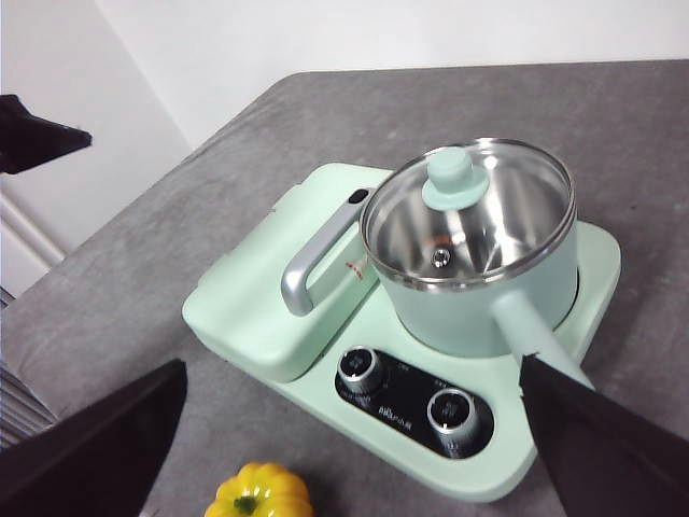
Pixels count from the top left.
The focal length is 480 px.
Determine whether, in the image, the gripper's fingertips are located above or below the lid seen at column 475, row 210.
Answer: below
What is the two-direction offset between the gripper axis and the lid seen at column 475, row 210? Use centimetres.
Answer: right: 8.8; down: 2.4
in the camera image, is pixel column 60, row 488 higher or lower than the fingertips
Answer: lower
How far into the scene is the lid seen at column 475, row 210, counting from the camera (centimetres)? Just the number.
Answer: 35.3
